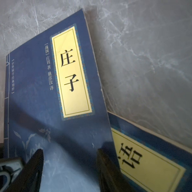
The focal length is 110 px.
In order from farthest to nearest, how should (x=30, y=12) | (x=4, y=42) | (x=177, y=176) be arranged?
(x=4, y=42)
(x=30, y=12)
(x=177, y=176)

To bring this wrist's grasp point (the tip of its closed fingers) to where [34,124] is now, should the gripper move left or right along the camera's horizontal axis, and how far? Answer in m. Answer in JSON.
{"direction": "left", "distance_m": 0.054}

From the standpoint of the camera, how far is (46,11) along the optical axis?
0.16 metres

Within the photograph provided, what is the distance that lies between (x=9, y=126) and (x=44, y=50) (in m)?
0.12

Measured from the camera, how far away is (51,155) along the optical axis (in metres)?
0.12

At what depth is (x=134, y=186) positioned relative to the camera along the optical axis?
9.8 centimetres

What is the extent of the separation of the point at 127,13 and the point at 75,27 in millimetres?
58

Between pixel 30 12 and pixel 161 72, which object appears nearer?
pixel 161 72

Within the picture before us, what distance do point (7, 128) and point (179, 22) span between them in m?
0.23

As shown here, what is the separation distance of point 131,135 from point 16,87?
15.7 centimetres

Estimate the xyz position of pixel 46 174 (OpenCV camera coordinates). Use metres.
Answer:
(-0.057, 0.085, 0.116)

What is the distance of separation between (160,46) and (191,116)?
0.197 feet

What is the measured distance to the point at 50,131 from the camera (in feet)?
0.39

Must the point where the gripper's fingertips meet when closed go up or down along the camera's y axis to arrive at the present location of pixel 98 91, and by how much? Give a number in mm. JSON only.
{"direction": "up", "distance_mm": 53}

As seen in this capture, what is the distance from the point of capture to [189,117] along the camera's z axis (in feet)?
0.35

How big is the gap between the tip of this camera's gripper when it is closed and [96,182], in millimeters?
36

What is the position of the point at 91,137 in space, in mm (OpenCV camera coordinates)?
(-5, 37, 107)

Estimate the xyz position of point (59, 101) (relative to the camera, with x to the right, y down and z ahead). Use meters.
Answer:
(-0.042, 0.006, 0.118)

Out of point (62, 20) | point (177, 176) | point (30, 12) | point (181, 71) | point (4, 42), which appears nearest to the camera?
point (177, 176)

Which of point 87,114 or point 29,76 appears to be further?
point 29,76

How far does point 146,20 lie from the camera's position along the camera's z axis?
120 mm

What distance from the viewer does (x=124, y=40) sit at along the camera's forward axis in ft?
0.41

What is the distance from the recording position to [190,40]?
0.11m

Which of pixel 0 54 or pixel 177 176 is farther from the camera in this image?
pixel 0 54

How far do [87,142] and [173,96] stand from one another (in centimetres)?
8.3

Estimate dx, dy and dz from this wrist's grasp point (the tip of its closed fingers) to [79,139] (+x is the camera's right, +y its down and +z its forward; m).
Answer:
(0.007, -0.007, 0.017)

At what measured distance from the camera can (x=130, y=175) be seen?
3.91 inches
